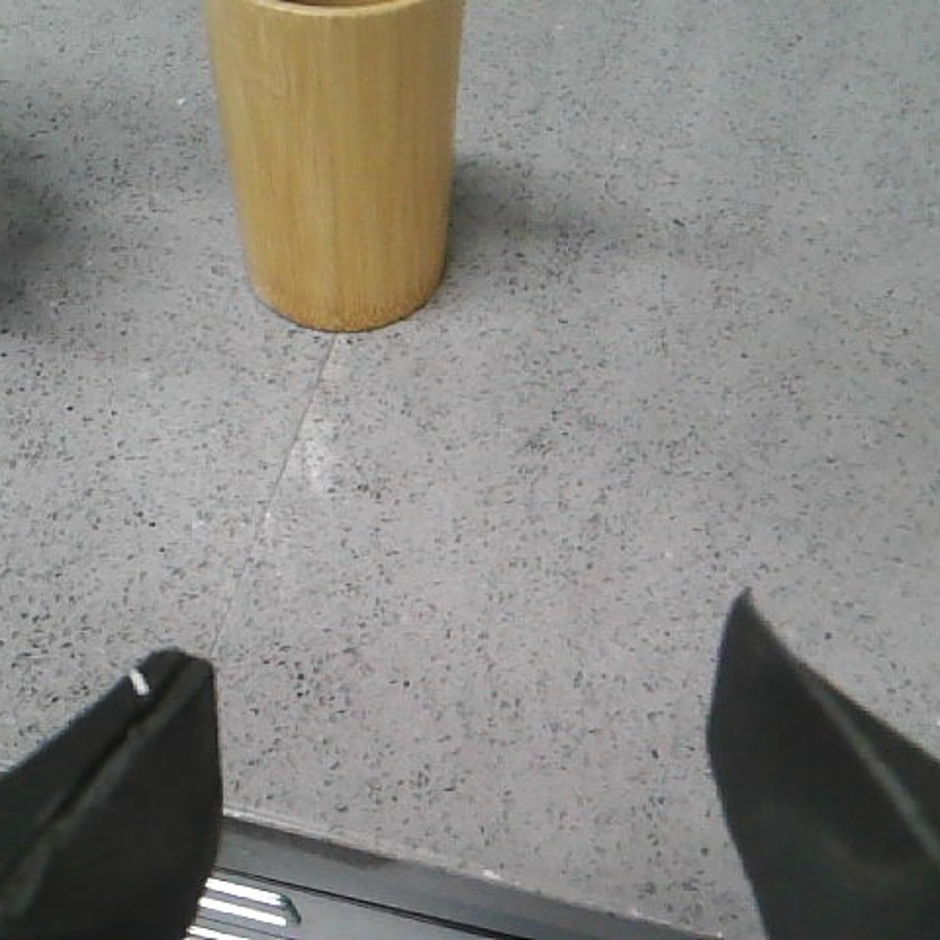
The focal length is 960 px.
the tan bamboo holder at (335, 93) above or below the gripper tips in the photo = above
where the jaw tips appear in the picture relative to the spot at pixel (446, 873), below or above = above
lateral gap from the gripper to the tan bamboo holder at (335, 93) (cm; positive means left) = +3.5
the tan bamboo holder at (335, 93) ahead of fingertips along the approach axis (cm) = 20.4
